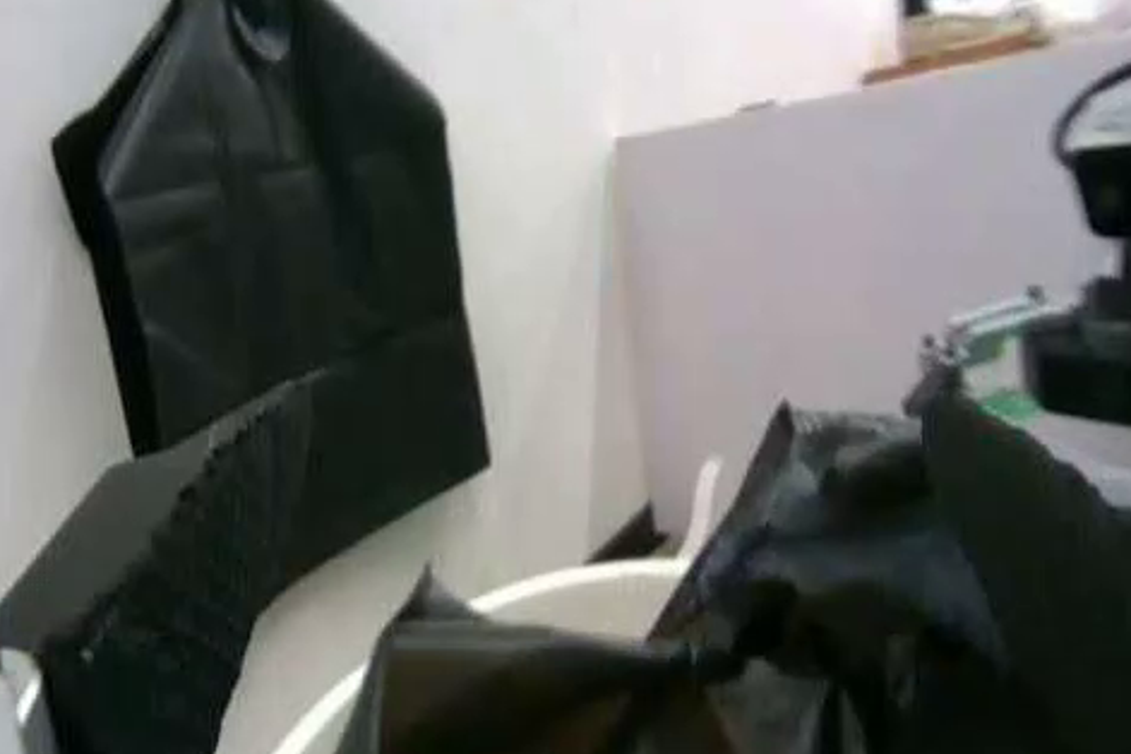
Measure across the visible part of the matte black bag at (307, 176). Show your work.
Physical size: about 30.1 cm
Edges: (83, 237), (445, 139)
Apparent size = sqrt((445 - 83)^2 + (237 - 139)^2) = 375 px
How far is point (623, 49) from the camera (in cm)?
101.6
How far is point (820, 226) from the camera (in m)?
0.85
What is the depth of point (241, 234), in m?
0.55
